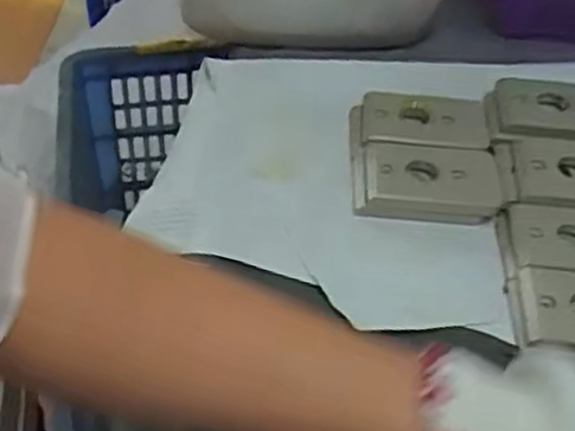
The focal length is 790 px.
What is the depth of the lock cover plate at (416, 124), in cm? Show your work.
Edge pixels: (358, 117), (487, 125)
True size ~ 8.2 cm
Size in pixels = sqrt((487 - 358)**2 + (125 - 117)**2) = 129 px
Depth = focal length * true size / size in pixels = 790 * 8.2 / 129 = 50.2 cm
